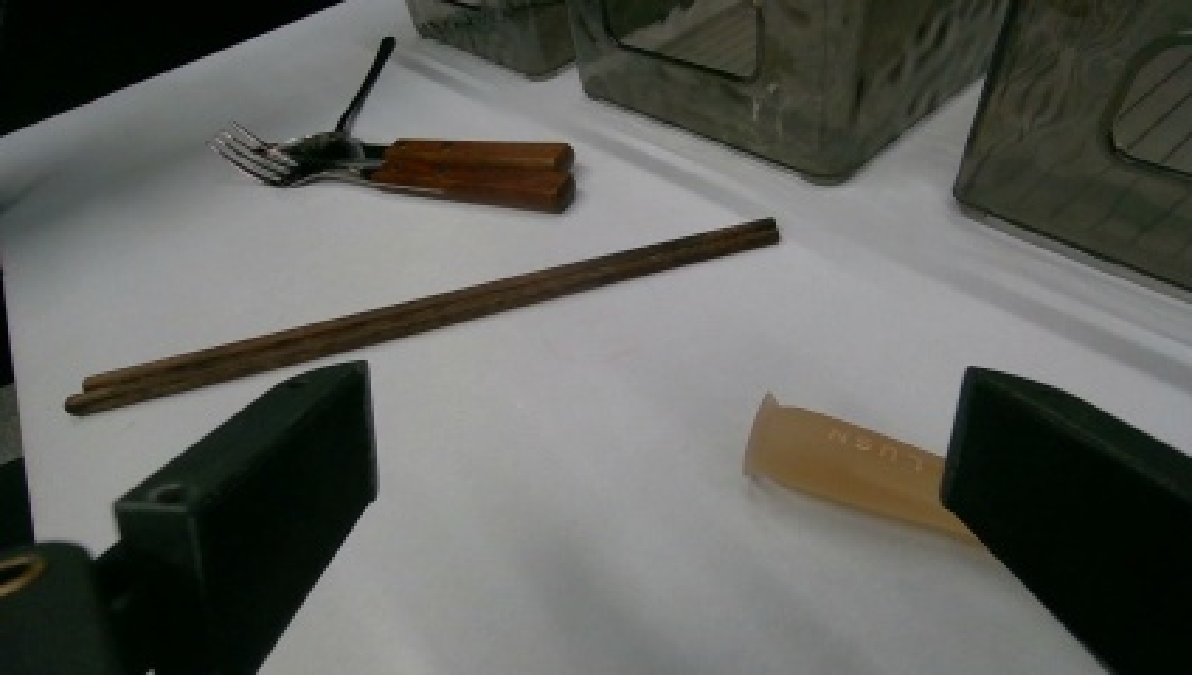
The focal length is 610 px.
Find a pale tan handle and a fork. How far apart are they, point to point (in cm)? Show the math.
Pale tan handle: at (825, 457), depth: about 13.8 cm
Fork: at (482, 184), depth: about 25.1 cm
Offset in the image plane: about 13.3 cm
Depth offset = 25.1 - 13.8 = 11.3 cm
Total distance = sqrt(offset in the image plane^2 + depth offset^2) = sqrt(13.3^2 + 11.3^2) = 17.5 cm
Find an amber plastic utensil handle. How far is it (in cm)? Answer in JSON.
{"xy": [541, 189], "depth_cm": 23.9}
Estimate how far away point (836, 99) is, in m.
0.201
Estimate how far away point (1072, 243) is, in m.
0.178
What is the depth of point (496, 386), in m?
0.186
